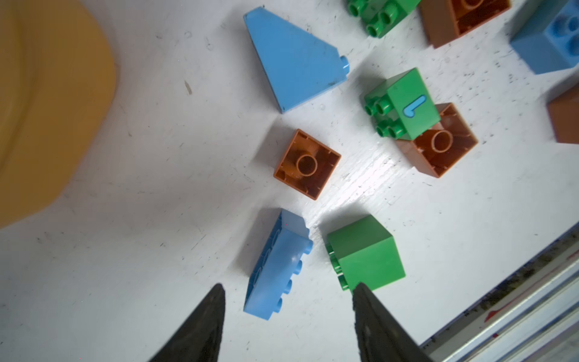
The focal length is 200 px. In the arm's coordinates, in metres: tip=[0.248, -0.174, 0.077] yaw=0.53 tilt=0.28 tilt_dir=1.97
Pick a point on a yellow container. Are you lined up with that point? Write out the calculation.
Yellow container: at (57, 64)
Spot straight below the gripper: (284, 250)
Gap right in the image: about -0.097 m
Gap up in the image: about 0.095 m
Image right, in the arm's axes = (cos(yaw), sin(yaw)) = (cos(0.53), sin(0.53)) = (0.863, 0.506)
Image up, in the arm's axes = (-sin(yaw), cos(yaw)) = (-0.506, 0.863)
Move = gap right * image right + gap up * image up = -0.097 * (0.863, 0.506) + 0.095 * (-0.506, 0.863) = (-0.132, 0.033) m
Goal = tip + move = (0.248, -0.174) + (-0.132, 0.033) = (0.116, -0.141) m
Distance to move = sqrt((-0.132)^2 + 0.033^2) = 0.136 m
Lined up (within 0.02 m)? 0.136 >= 0.02, so no
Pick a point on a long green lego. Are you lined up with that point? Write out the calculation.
Long green lego: at (365, 258)
Spot straight below the gripper: (284, 250)
Gap right in the image: about 0.053 m
Gap up in the image: about -0.007 m
Image right, in the arm's axes = (cos(yaw), sin(yaw)) = (cos(0.53), sin(0.53)) = (0.863, 0.506)
Image up, in the arm's axes = (-sin(yaw), cos(yaw)) = (-0.506, 0.863)
Move = gap right * image right + gap up * image up = 0.053 * (0.863, 0.506) + (-0.007) * (-0.506, 0.863) = (0.049, 0.021) m
Goal = tip + move = (0.248, -0.174) + (0.049, 0.021) = (0.297, -0.153) m
Distance to move = sqrt(0.049^2 + 0.021^2) = 0.053 m
Lined up (within 0.02 m)? 0.053 >= 0.02, so no
